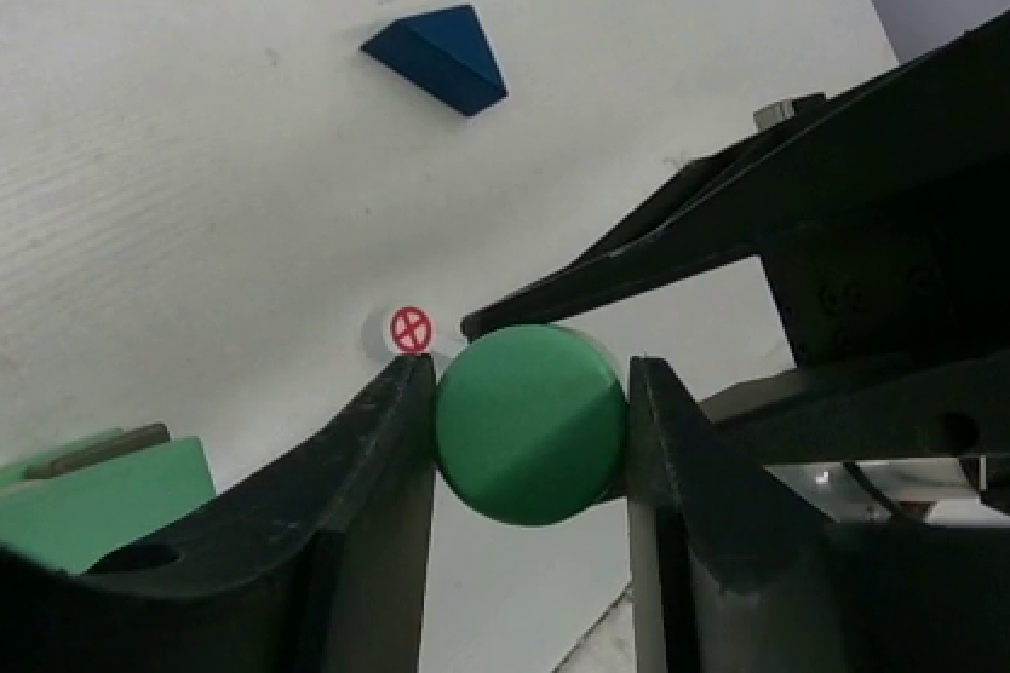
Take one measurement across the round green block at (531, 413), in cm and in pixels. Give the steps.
Actual size ≈ 2.8 cm
Opposite edges: (531, 328), (531, 524)
Size in pixels = 524 − 328 = 196 px
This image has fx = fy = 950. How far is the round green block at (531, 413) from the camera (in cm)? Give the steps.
Depth = focal length × actual size / size in pixels = 950 × 2.8 / 196 = 13.6 cm
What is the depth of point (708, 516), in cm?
8.3
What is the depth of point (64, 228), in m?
0.294
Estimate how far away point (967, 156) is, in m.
0.161
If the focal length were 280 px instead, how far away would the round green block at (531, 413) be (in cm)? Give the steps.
Depth = focal length × actual size / size in pixels = 280 × 2.8 / 196 = 4.0 cm
